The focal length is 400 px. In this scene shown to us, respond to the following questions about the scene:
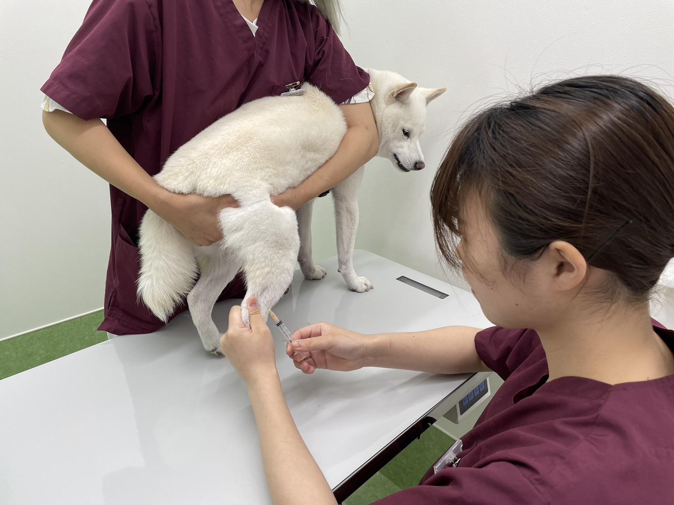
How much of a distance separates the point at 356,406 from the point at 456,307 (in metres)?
0.40

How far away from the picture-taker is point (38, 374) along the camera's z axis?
695mm

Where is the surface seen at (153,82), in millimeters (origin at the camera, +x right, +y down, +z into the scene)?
(-304, -281, 660)

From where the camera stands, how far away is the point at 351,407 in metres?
0.62

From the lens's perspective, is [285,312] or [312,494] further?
[285,312]

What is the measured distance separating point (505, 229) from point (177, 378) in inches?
23.5

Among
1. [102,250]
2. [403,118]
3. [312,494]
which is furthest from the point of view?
[102,250]

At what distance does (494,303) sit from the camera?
0.41 meters

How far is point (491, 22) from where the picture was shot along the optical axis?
0.88 m

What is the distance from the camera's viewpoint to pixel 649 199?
0.31m

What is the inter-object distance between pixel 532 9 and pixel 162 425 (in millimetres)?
1025

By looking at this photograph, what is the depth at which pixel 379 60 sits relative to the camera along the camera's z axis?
1.19 meters

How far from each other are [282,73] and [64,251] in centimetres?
123

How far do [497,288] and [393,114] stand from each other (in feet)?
2.22

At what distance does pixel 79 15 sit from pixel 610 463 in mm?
1735

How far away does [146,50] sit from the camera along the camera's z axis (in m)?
0.62

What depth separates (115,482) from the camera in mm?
502

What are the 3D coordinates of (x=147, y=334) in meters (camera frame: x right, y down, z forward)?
(-0.39, 0.17, 0.83)

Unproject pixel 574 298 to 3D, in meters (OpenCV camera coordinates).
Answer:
(0.21, 0.04, 0.36)

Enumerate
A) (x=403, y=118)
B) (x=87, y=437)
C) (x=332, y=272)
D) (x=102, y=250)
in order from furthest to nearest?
(x=102, y=250) > (x=332, y=272) > (x=403, y=118) > (x=87, y=437)

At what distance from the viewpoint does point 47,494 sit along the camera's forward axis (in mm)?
488

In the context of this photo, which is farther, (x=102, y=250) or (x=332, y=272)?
(x=102, y=250)

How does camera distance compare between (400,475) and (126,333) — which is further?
(400,475)
